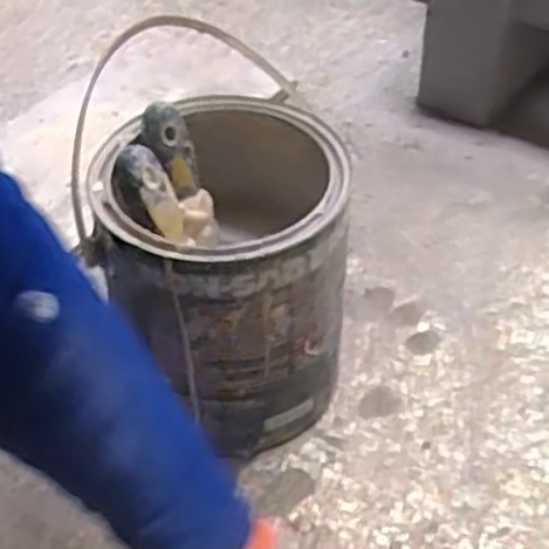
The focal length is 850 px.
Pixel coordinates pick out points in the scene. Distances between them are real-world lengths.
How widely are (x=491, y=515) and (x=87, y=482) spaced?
290 mm

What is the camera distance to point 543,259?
0.732m

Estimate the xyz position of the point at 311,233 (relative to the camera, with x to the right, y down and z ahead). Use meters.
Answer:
(0.021, -0.024, 0.492)

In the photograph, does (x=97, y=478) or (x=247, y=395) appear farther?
(x=247, y=395)

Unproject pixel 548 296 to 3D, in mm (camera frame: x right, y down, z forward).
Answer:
(220, 17, 703)

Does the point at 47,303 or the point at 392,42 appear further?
the point at 392,42

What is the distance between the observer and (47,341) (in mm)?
353

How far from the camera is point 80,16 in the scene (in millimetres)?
1095

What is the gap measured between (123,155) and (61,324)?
0.658 ft

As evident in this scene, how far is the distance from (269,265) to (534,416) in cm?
25.9

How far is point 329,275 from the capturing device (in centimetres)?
52.5

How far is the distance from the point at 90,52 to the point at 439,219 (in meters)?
0.500

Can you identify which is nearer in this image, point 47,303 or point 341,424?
point 47,303

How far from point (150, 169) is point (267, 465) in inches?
8.67

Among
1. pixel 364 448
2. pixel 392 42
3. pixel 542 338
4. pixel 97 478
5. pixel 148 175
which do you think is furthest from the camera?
pixel 392 42

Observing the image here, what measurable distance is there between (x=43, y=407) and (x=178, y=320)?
149mm

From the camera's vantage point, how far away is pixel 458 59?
0.844m

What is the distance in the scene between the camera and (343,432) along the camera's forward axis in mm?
615

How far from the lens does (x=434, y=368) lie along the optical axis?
2.149 feet

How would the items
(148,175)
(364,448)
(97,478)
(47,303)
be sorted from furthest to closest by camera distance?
1. (364,448)
2. (148,175)
3. (97,478)
4. (47,303)

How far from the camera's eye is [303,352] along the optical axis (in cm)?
55.1

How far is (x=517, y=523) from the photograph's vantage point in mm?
566

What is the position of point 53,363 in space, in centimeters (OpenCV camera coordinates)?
(-9.4, 3.7, 35.6)
